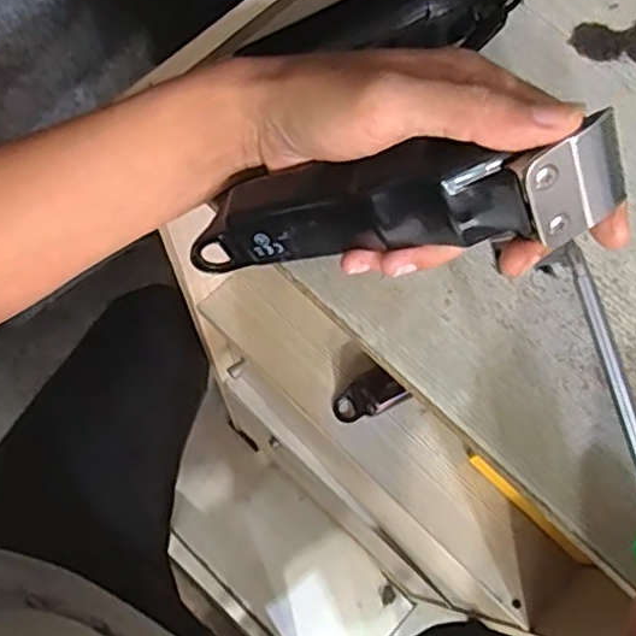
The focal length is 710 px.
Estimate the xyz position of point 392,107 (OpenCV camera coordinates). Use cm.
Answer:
(2.6, -7.5, 25.2)

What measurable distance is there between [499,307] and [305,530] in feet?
2.92

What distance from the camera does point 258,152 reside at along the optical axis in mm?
312

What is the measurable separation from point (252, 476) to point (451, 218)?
0.97 m

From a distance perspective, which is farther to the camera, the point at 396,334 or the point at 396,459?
the point at 396,459

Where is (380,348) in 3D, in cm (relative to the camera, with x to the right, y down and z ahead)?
(2.9, 1.4, 32.9)

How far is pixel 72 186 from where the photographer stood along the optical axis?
0.32 metres

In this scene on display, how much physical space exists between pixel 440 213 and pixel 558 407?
0.353 feet

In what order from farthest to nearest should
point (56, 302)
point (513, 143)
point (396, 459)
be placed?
1. point (56, 302)
2. point (396, 459)
3. point (513, 143)

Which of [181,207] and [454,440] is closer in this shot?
[181,207]

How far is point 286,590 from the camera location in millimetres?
1132

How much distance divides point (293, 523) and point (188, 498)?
0.18 meters

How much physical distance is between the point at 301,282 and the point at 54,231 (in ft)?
0.39

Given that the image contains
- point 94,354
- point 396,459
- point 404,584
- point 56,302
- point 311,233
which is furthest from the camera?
point 404,584

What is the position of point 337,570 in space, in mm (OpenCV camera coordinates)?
(31, 402, 1137)

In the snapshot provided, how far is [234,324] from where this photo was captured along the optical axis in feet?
2.02

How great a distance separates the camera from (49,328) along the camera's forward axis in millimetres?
854

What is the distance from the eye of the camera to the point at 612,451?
318mm

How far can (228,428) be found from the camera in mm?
1192

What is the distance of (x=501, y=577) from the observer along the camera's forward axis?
559 mm

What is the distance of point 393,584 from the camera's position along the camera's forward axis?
111.7cm

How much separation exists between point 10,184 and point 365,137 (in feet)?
0.55

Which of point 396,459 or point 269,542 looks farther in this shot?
point 269,542
